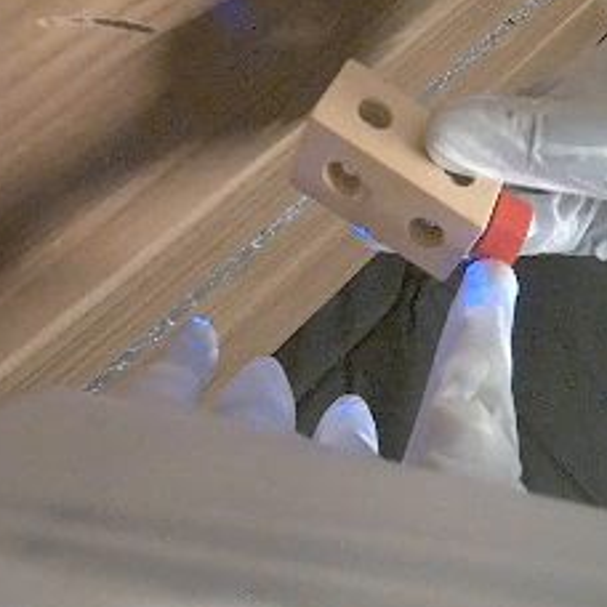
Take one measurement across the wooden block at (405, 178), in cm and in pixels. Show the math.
Real span ≈ 5.9 cm
Edges: (312, 112), (480, 231)
Span in the image = √((480 − 312)² + (231 − 112)²) = 206 px
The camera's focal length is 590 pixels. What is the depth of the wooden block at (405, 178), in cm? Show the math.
Depth = focal length × real span ÷ span in the image = 590 × 5.9 ÷ 206 = 16.9 cm
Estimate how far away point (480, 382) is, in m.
0.118
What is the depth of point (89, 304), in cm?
26.3
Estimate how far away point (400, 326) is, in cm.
64.8
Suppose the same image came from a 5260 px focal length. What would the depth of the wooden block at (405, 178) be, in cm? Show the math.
Depth = focal length × real span ÷ span in the image = 5260 × 5.9 ÷ 206 = 150.7 cm
